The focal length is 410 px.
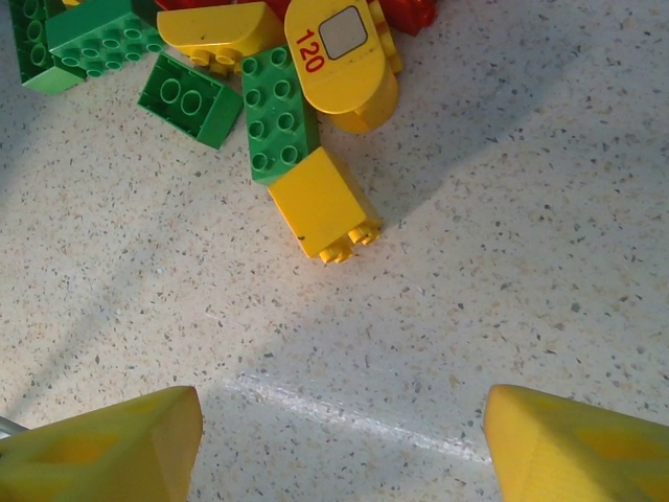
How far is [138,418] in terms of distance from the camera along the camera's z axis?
74 millimetres

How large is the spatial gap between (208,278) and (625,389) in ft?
0.68

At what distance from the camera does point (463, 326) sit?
18.6 centimetres

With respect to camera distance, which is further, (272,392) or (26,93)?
(26,93)

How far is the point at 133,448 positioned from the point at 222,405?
174 mm

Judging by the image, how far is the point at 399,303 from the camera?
0.20m

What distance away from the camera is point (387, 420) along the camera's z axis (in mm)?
197

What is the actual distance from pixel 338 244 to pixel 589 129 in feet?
0.38

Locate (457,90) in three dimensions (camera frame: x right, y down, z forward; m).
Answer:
(0.056, -0.076, 0.189)

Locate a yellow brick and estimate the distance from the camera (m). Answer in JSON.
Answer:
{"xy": [322, 202], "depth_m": 0.176}

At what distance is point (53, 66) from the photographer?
0.24 metres

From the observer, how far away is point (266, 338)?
0.22m

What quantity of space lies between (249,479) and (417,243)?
15.7cm

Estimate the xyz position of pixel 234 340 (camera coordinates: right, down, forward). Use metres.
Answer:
(-0.056, 0.047, 0.226)

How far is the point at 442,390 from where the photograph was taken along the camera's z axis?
0.618ft

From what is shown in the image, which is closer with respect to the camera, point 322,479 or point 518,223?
point 518,223

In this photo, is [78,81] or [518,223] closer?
[518,223]

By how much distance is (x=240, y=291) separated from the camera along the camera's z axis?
0.739 feet
